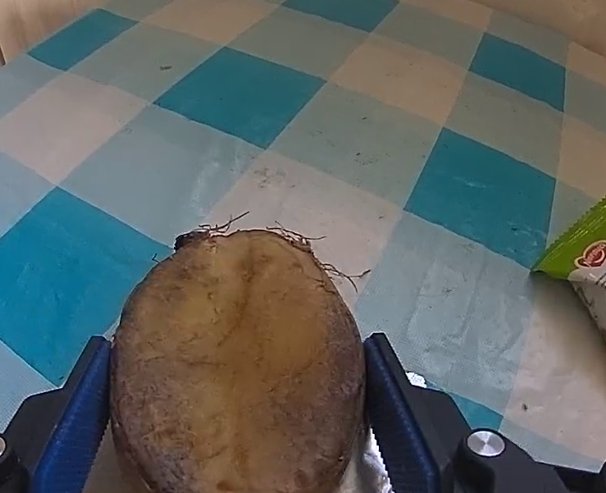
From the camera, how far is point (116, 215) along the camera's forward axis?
0.162m

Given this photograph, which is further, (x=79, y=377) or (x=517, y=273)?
(x=517, y=273)

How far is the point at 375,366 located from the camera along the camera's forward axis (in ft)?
0.360

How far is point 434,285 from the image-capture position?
158 mm

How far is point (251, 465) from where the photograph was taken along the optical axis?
93 mm

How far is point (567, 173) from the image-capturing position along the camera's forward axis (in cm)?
20.0

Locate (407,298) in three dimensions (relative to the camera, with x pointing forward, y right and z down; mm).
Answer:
(154, 32, 16)

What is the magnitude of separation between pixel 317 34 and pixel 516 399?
0.197m

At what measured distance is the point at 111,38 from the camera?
232 millimetres

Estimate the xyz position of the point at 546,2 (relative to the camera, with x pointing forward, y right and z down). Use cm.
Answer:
(28.1, 16.7, -15.7)

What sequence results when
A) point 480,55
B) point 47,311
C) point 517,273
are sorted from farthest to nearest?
point 480,55, point 517,273, point 47,311

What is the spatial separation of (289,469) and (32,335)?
3.43 inches

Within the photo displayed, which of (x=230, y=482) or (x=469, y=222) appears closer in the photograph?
(x=230, y=482)

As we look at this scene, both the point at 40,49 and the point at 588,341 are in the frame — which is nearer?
the point at 588,341

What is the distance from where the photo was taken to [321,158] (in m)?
0.188

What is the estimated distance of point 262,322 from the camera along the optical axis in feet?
0.388

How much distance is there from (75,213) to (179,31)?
0.129m

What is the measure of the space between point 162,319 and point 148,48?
165mm

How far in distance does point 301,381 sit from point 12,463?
6.2cm

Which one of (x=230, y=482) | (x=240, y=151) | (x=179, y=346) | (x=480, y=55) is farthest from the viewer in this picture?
(x=480, y=55)

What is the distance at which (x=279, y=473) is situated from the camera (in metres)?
0.093

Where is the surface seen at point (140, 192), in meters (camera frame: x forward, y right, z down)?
(0.169, -0.056, -0.019)

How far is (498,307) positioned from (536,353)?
0.020 meters
